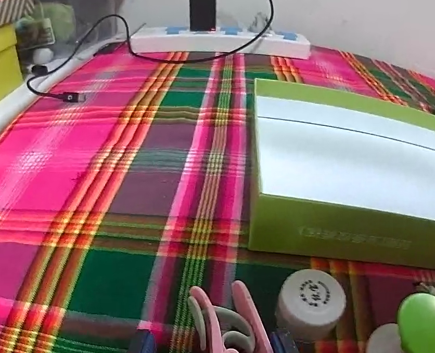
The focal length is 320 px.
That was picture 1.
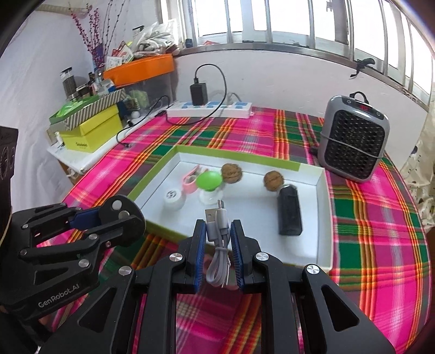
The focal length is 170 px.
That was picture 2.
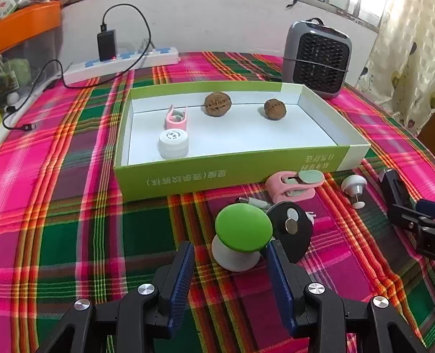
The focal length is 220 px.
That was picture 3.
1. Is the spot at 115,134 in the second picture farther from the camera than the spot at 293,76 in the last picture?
Yes
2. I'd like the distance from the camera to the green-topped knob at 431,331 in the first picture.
8.8 centimetres
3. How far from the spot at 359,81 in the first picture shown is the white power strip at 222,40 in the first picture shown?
18.9 centimetres
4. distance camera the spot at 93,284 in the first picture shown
13.5 centimetres
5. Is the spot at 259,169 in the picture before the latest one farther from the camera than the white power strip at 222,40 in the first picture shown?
No
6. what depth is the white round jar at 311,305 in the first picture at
11.1 centimetres
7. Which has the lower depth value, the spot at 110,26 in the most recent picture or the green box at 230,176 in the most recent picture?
The green box at 230,176 in the most recent picture
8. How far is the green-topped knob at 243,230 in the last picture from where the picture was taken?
12.0 centimetres
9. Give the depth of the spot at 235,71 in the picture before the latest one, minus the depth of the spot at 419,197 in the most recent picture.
29.0 centimetres
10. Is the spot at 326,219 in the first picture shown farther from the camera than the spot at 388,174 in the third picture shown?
No
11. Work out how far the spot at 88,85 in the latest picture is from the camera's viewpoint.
34.4 centimetres
